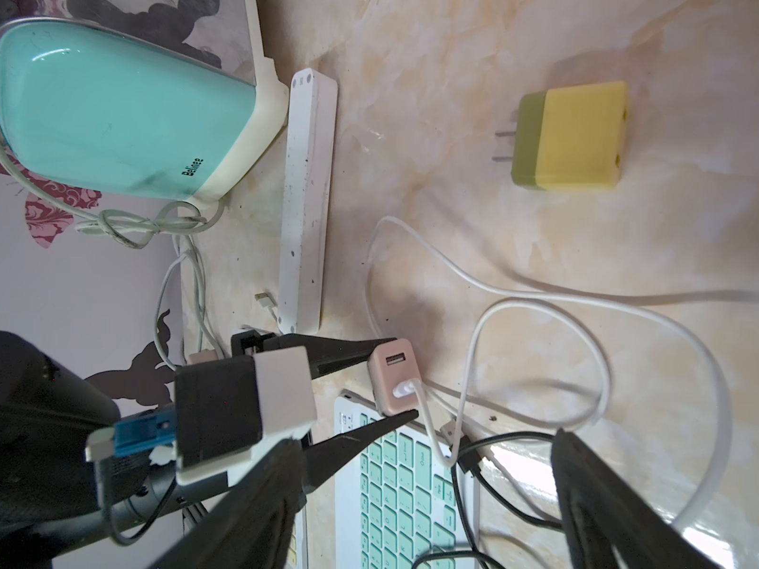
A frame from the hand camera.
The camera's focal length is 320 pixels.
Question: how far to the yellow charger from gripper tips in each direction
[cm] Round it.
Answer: right by 7 centimetres, up by 7 centimetres, forward by 10 centimetres

